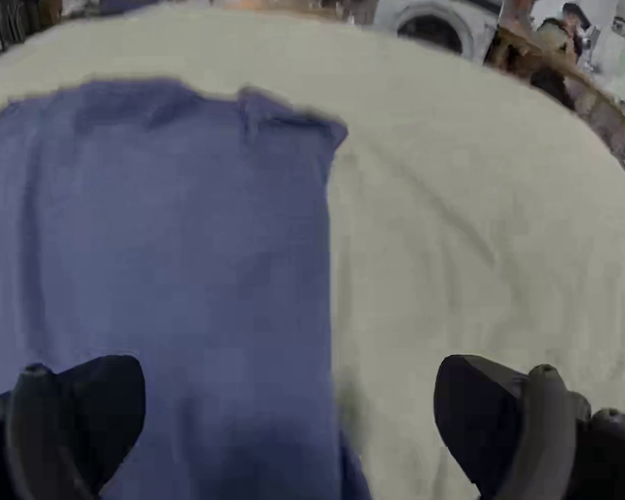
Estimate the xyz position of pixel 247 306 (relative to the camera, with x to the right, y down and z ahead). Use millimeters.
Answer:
(-35, 31, 153)

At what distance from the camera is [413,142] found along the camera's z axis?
273mm

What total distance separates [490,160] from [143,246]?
0.360 m

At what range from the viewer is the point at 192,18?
1.454 ft

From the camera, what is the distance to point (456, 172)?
0.260 metres

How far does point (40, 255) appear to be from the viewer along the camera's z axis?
0.132 m

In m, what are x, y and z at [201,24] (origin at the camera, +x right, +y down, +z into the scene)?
(-0.209, -0.437, 0.417)

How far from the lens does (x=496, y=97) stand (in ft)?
1.565

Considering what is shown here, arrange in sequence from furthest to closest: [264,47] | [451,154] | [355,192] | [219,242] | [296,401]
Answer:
[264,47] > [451,154] > [355,192] > [219,242] > [296,401]

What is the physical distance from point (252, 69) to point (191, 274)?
0.934 feet

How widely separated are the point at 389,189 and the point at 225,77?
23.0 centimetres

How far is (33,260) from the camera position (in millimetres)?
129

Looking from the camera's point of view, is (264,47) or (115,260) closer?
(115,260)

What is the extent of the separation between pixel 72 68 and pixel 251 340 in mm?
446

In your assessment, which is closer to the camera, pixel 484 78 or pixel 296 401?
pixel 296 401

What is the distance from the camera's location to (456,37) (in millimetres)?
1024

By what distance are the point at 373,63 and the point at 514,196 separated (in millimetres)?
314

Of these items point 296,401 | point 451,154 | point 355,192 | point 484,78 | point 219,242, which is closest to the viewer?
point 296,401

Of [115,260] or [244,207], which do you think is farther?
[244,207]

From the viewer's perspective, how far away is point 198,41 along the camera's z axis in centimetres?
35.3

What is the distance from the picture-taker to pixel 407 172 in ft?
0.790

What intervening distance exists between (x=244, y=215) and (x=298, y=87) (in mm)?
201

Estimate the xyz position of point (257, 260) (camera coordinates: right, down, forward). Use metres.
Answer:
(-0.032, 0.007, 0.170)
